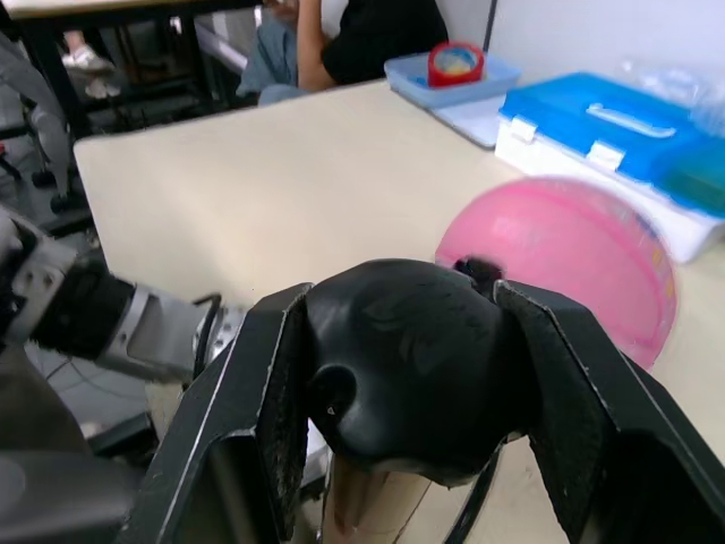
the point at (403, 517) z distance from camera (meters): 0.110
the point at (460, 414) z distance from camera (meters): 0.070
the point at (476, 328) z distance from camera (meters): 0.078
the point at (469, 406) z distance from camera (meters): 0.071
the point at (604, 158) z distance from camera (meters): 0.519
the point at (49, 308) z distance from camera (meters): 0.262
